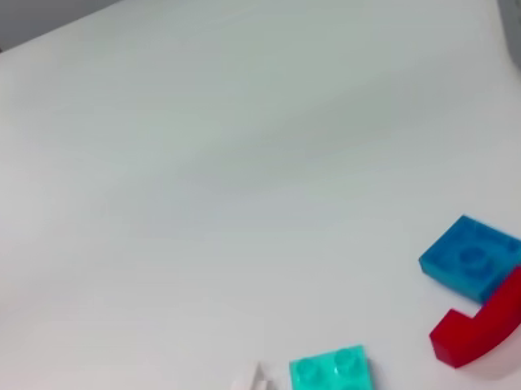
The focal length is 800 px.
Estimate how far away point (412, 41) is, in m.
0.505
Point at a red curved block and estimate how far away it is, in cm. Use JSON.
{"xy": [462, 337], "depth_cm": 31.4}
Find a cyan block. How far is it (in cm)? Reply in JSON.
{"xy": [332, 384], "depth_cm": 32.2}
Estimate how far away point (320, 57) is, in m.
0.527
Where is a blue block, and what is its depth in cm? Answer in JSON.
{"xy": [473, 258], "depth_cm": 34.3}
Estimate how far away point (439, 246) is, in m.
0.354
